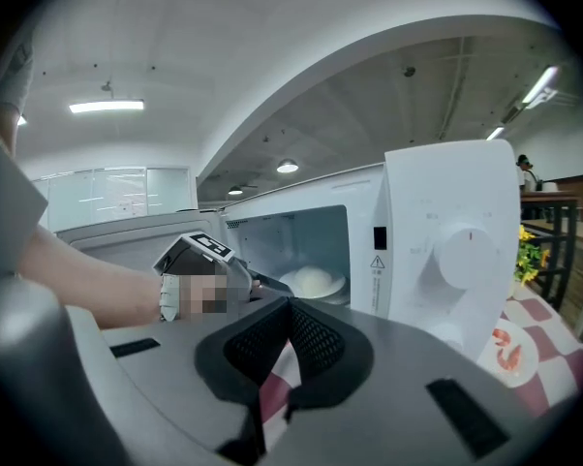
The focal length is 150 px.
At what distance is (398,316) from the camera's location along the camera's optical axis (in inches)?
3.79

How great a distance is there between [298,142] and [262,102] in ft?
8.372

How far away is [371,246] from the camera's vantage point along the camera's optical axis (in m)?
0.134

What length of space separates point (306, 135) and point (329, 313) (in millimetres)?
3983

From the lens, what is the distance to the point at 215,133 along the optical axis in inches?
77.16

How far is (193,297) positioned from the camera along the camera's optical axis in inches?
4.70

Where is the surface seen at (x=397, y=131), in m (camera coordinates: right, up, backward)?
(2.753, 2.630, -2.829)

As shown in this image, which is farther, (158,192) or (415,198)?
(158,192)

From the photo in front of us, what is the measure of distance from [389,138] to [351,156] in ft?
4.682

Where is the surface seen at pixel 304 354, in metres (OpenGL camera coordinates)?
(0.009, -0.080, -0.081)

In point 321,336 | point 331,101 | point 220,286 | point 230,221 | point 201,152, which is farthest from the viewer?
point 201,152

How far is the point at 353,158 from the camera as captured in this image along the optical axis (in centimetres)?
440.6

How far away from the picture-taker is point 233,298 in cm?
14.6

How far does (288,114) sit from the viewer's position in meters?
2.452

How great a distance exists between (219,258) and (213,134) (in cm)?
279.3

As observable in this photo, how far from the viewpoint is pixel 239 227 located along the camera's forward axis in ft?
1.130

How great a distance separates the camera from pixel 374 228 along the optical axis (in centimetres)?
12.9

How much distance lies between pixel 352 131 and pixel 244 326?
13.935ft

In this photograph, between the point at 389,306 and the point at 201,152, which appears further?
the point at 201,152

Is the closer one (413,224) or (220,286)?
(413,224)

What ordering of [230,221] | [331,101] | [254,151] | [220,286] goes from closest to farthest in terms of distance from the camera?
[220,286]
[230,221]
[331,101]
[254,151]

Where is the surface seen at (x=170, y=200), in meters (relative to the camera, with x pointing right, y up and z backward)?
(-2.418, 0.650, -2.416)

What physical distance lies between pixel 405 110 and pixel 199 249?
4.141 m
